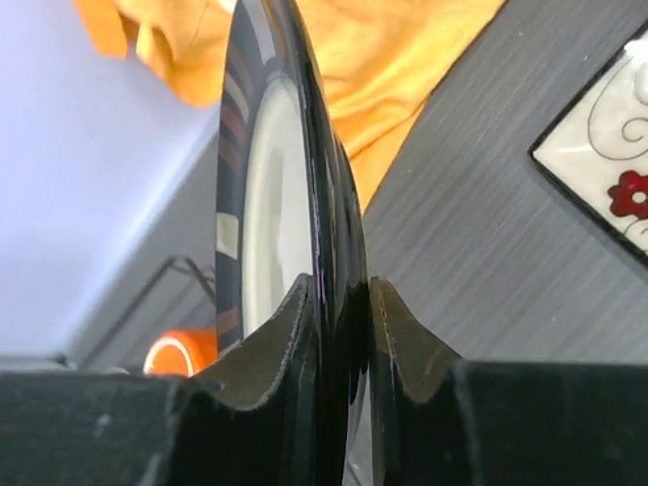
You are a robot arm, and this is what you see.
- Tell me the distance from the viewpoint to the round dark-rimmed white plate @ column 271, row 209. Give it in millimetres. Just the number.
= 244
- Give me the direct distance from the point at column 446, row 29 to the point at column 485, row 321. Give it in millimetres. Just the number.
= 263
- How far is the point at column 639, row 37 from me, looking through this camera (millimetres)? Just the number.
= 363
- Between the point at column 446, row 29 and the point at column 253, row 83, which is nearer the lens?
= point at column 253, row 83
